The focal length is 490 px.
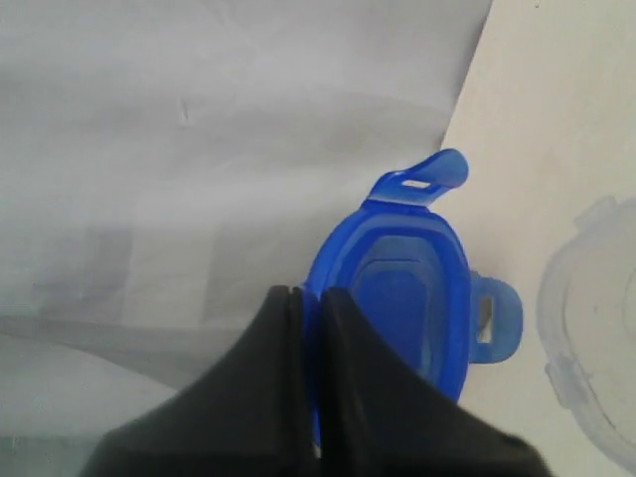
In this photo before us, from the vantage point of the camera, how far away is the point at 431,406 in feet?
0.221

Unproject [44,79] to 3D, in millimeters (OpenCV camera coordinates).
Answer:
(-203, -103, 370)

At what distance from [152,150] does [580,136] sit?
0.334 metres

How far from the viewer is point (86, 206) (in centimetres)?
41.3

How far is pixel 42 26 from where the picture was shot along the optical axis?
35.7 centimetres

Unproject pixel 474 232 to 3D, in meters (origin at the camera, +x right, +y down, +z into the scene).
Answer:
(0.147, 0.015, 0.456)

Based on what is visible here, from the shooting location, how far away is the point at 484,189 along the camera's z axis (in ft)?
1.470

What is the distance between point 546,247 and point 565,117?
0.099m

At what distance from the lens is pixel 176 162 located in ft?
1.388

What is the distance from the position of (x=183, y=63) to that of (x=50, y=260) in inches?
7.94

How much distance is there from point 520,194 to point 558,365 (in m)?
0.136

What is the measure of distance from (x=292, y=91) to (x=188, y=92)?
0.293ft

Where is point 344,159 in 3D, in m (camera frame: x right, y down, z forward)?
(0.028, -0.056, 0.477)

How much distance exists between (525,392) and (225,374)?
0.383 metres

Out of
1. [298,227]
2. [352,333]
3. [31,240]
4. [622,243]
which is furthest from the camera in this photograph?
[298,227]

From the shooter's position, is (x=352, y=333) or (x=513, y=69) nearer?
(x=352, y=333)

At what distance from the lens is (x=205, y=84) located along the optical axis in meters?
0.407

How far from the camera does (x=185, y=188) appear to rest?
0.434 meters

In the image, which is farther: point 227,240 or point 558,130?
point 227,240

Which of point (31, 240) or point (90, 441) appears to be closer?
point (31, 240)

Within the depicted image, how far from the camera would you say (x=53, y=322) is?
44.1 centimetres

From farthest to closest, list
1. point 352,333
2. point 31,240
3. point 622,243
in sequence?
1. point 31,240
2. point 622,243
3. point 352,333

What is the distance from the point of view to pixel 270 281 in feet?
1.651
